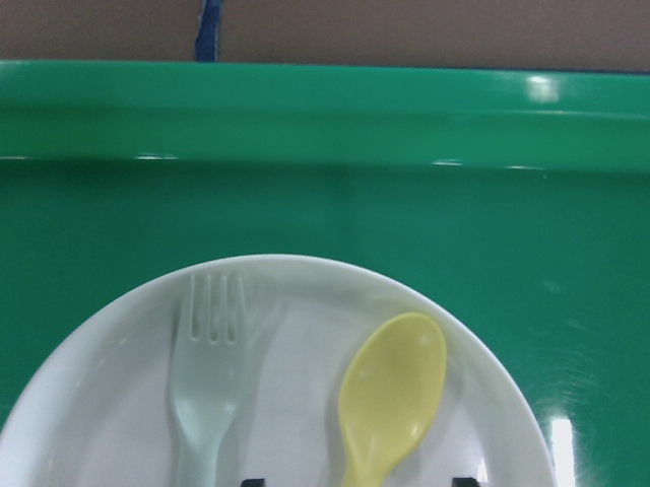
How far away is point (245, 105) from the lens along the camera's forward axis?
0.472 feet

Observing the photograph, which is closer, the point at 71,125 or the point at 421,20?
the point at 71,125

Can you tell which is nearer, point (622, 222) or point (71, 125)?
point (71, 125)

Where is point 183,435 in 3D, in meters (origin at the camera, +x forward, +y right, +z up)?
(0.162, -0.049, -0.065)

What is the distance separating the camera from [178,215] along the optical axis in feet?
0.563

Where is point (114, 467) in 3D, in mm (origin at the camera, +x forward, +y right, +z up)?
(164, -74, -77)

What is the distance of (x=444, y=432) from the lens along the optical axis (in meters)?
0.166

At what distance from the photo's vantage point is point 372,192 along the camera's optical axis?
0.569 feet

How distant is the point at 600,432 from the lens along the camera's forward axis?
173mm

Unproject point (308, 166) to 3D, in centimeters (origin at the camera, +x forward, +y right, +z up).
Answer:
(17.3, -0.6, 2.9)

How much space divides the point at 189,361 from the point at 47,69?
103 mm

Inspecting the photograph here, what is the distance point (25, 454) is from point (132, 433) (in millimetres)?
33

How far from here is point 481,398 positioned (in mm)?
161

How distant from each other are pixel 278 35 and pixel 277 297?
0.097m

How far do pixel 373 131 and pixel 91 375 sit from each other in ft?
0.413

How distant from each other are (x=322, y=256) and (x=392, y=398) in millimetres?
55

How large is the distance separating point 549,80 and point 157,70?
120mm

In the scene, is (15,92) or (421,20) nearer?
(15,92)

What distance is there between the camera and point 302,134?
0.158 metres

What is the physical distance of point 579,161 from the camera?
17.2 cm

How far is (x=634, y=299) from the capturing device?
17.5 cm
